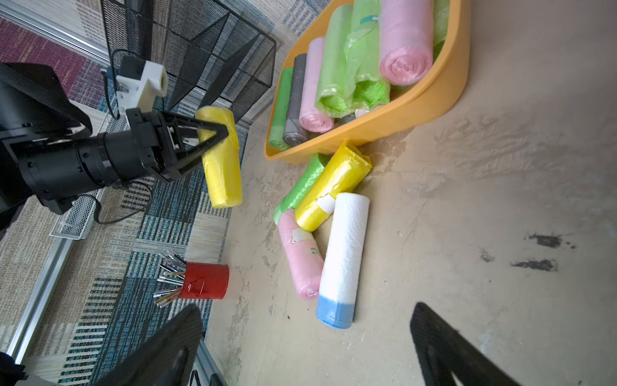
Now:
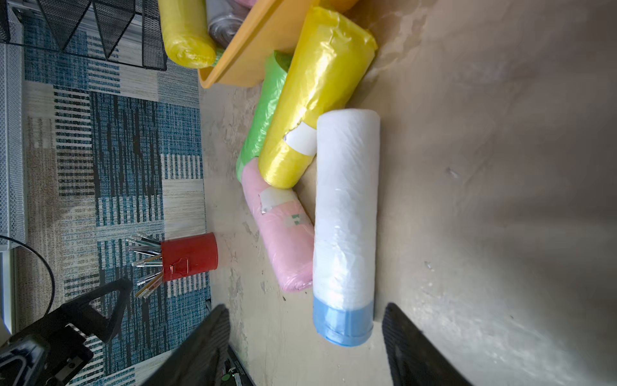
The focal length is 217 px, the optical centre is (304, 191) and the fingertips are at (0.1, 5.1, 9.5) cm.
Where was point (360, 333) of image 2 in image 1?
[345, 320]
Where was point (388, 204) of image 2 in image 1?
[368, 247]
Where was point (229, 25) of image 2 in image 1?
[294, 136]
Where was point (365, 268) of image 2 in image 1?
[352, 279]
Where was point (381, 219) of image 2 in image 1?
[364, 256]
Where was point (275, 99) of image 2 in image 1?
[313, 177]
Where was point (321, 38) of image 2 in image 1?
[345, 159]
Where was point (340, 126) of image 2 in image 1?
[349, 201]
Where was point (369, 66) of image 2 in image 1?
[367, 174]
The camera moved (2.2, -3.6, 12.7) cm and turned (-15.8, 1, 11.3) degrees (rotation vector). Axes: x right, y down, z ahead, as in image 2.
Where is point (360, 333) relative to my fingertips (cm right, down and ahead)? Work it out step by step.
In image 1: (345, 320)
Lens distortion: small
With the camera's turn undone = (345, 320) rotated by (15.8, -1, -11.3) degrees = (353, 240)
Shift in y = 240 - 333 = -93 px
Pixels from centre = 240 - 191 = 49 px
Depth = (focal length * move down - pixels from centre * move ahead) / shift = (217 * (-3.6) - 49 * 12.7) / (-93) = (-781.2 - 622.3) / (-93) = -1403.5 / (-93) = 15.1 cm
Right of the camera: about 3.9 cm
Down from the camera: about 9.2 cm
Offset = (right, down, depth) - fingertips = (3.9, 9.2, 15.1) - (0.1, 5.1, 9.5) = (3.8, 4.1, 5.6) cm
Would closing now pinch that exact spot? no
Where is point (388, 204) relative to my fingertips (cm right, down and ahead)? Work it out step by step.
In image 1: (368, 247)
Lens distortion: small, but non-square pixels can throw off triangulation
Estimated depth: about 15.3 cm
Right of the camera = (x - centre x) * depth / focal length = (388 - 304) * 15.3 / 217 = 5.9 cm
Down from the camera = (y - centre y) * depth / focal length = (204 - 191) * 15.3 / 217 = 0.9 cm
Offset = (right, down, depth) - fingertips = (5.9, 0.9, 15.3) - (0.1, 5.1, 9.5) = (5.8, -4.2, 5.8) cm
Would closing now pinch that exact spot? no
